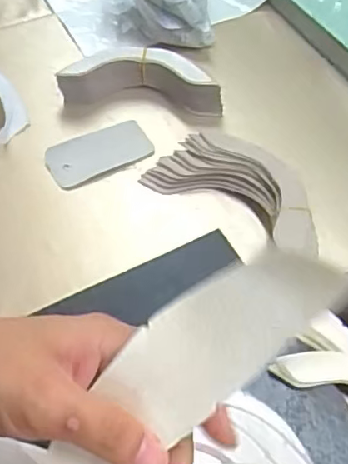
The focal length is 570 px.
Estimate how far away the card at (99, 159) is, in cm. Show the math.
Opposite edges: (49, 173), (144, 133)
Real size: about 10.3 cm
Size in the image = sqrt((144 - 49)^2 + (173 - 133)^2) = 103 px
Distance from the camera = focal length * real size / size in the image = 570 * 10.3 / 103 = 57.0 cm
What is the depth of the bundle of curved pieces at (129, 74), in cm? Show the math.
Opposite edges: (55, 76), (221, 90)
Real size: about 17.6 cm
Size in the image = sqrt((221 - 55)^2 + (90 - 76)^2) = 167 px
Distance from the camera = focal length * real size / size in the image = 570 * 17.6 / 167 = 60.1 cm
